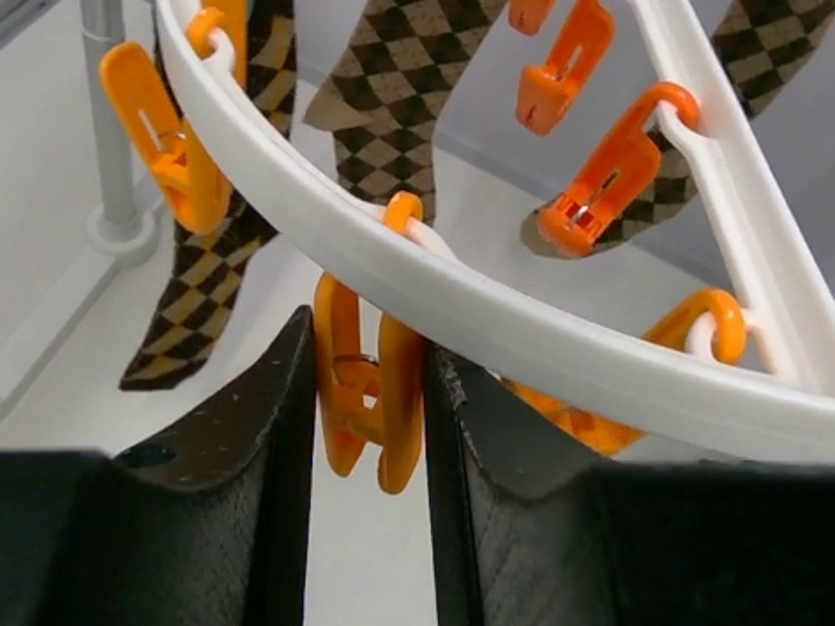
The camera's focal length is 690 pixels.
Query: Tell me how far the end effector's fingertips are from the post located at (99, 9). In centimeters, please.
Result: approx. 30.9 cm
